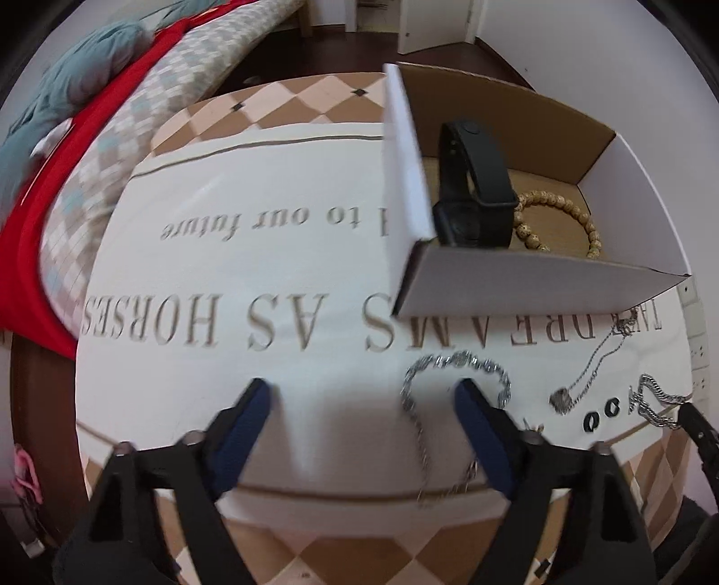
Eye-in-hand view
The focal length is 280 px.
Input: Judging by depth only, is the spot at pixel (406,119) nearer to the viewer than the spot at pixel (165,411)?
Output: yes
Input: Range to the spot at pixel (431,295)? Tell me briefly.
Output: 105 millimetres, roughly.
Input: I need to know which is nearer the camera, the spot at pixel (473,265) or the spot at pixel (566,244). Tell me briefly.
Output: The spot at pixel (473,265) is in front.
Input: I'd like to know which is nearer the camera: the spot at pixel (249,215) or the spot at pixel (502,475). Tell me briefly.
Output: The spot at pixel (502,475) is closest.
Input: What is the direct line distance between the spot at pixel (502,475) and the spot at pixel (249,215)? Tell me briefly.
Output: Around 181 millimetres, point to point.
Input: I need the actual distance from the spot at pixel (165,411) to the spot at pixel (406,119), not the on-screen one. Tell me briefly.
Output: Roughly 184 millimetres in a straight line.
